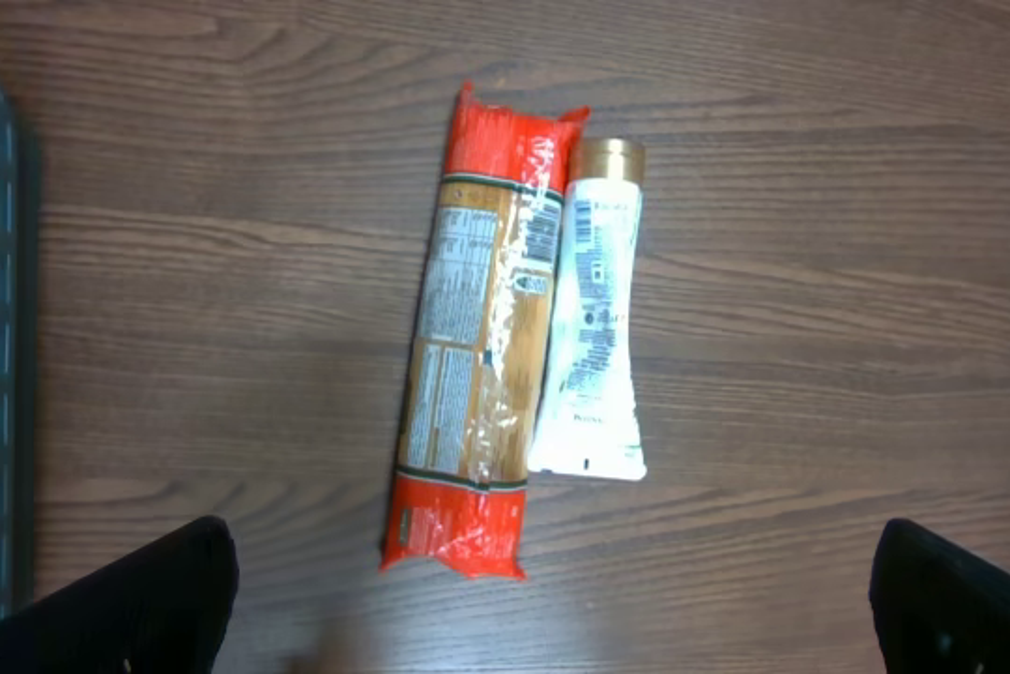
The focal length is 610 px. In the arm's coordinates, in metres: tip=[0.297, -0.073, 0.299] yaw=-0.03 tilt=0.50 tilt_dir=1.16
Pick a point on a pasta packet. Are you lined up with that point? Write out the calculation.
Pasta packet: pixel (457, 512)
Spot straight below the gripper: (450, 399)
Offset right in the image ≈ 0.004 m
Offset up in the image ≈ -0.066 m
Image right, in the arm's axes = (cos(yaw), sin(yaw)) = (cos(-0.03), sin(-0.03)) = (1.000, -0.030)
Image up, in the arm's axes = (-sin(yaw), cos(yaw)) = (0.030, 1.000)
Move = offset right × image right + offset up × image up = 0.004 × (1.000, -0.030) + (-0.066) × (0.030, 1.000) = (0.002, -0.066) m
Goal = tip + move = (0.297, -0.073) + (0.002, -0.066) = (0.299, -0.139) m
Distance to move = √(0.002² + (-0.066)²) = 0.066 m
Lined up (within 0.02 m)? 0.066 ≥ 0.02, so no
